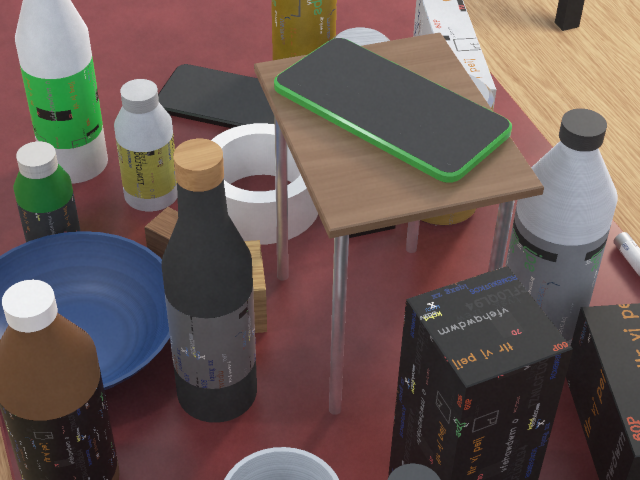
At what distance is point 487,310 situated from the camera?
2.145ft

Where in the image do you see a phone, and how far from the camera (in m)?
[394, 109], 0.747 m

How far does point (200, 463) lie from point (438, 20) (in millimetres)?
474

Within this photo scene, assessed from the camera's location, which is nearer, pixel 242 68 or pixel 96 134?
pixel 96 134

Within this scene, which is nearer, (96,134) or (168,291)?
(168,291)

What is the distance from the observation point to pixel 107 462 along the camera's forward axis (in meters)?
0.756

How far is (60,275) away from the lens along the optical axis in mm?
907

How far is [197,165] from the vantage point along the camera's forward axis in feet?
2.220

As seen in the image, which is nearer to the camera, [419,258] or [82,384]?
[82,384]

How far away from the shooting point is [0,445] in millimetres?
1546

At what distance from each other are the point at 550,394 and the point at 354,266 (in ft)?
1.012

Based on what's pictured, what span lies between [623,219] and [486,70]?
97.9 cm

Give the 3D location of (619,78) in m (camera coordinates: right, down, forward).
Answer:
(0.576, -0.310, 2.168)

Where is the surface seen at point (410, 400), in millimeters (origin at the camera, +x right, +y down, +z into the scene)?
(56, 100, 703)

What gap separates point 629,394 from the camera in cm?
75.5

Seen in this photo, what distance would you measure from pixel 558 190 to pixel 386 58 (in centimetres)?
15.3

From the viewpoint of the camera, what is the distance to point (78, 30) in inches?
36.23

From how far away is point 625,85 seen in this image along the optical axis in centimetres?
215.2
